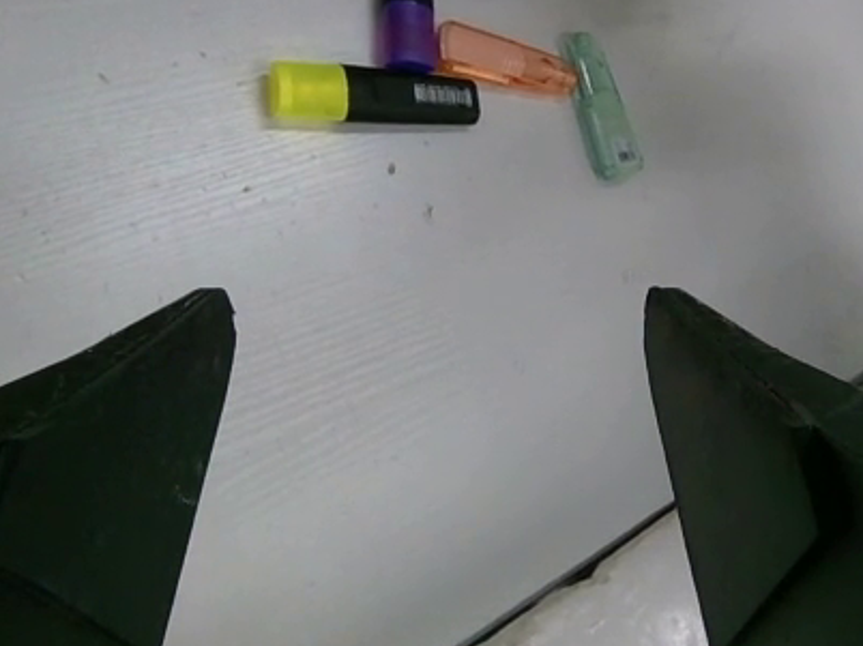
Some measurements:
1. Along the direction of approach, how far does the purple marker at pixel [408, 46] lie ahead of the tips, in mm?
~233 mm
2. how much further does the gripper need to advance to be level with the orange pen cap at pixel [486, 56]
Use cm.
~24.9 cm
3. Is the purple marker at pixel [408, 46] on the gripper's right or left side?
left
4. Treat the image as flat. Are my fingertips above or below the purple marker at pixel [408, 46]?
below
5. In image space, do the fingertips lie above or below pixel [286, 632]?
above
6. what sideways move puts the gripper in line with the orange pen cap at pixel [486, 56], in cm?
right by 1.7 cm
